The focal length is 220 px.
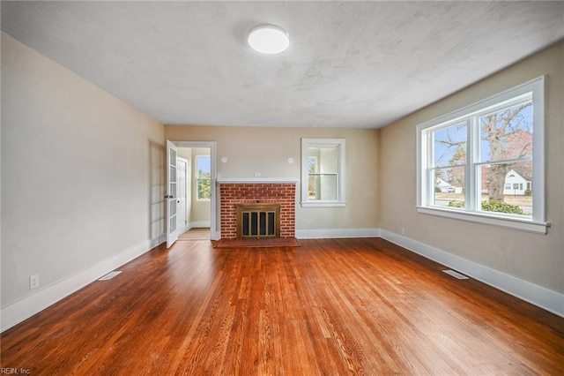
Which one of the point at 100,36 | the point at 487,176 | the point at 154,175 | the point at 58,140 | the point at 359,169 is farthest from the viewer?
the point at 359,169

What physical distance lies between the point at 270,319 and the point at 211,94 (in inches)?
109

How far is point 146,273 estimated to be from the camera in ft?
9.57

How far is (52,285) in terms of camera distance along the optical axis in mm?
2160

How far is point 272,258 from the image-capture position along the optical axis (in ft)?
11.6

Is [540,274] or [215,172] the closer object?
[540,274]

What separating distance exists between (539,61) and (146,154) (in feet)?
17.2

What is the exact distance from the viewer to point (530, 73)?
2164mm

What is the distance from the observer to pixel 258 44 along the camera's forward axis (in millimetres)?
1868

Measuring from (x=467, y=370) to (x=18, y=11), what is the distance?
3.84 metres

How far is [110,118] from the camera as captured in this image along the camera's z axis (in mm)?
3010

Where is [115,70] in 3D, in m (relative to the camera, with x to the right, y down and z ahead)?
(-1.79, -1.26, 2.36)

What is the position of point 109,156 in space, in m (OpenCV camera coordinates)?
(-2.34, -0.42, 2.99)

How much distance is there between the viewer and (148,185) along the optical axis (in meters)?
3.97

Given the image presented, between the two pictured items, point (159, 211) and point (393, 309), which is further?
point (159, 211)

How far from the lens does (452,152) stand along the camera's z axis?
3229 mm

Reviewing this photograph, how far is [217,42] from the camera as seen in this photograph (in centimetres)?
191

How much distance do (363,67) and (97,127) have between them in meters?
3.25

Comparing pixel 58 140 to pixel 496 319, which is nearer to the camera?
pixel 496 319

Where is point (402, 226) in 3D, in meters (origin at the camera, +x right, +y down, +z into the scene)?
(2.30, 0.73, 4.20)

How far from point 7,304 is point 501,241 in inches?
186

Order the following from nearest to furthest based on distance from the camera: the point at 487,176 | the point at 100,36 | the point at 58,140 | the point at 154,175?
the point at 100,36
the point at 58,140
the point at 487,176
the point at 154,175

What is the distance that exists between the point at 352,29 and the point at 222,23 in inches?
40.1
